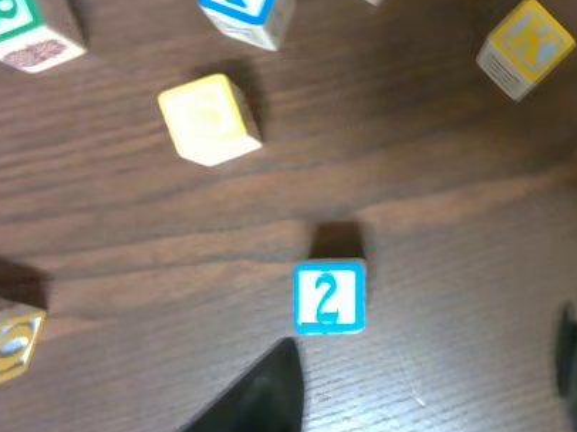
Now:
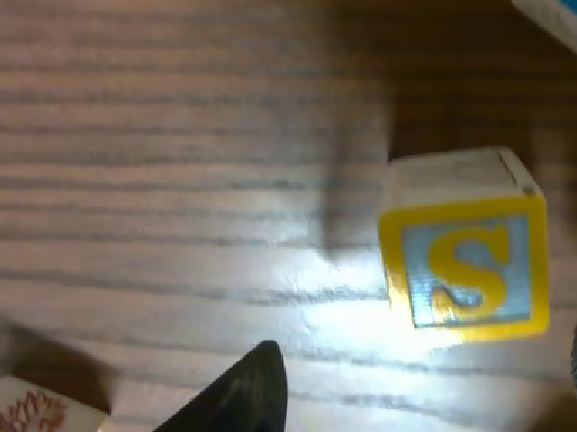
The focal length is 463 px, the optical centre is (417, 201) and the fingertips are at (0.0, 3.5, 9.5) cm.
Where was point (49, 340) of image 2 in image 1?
[13, 262]
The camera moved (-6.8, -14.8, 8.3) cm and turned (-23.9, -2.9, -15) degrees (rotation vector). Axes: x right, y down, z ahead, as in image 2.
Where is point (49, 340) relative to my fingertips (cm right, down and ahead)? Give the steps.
Match in image 1: (13, 262)
Lens distortion: small
Corrected for the turn = (13, 262) rotated by (23.9, 2.9, 15) degrees = (46, -42)
Disparity in y = -42 - 340 = -382 px
Pixels from centre = -42 - 201 = -243 px
Depth = (focal length * move down - pixels from centre * move ahead) / disparity = (463 * (-14.8) - (-243) * 8.3) / (-382) = (-6852.4 - (-2016.9)) / (-382) = -4835.5 / (-382) = 12.7 cm
Right of the camera: about -10.3 cm
Down from the camera: about 3.8 cm
From the fingertips = (right, down, depth) - fingertips = (-10.3, 3.8, 12.7) - (0.0, 3.5, 9.5) = (-10.3, 0.3, 3.2) cm
Is that point where the fingertips would close? no
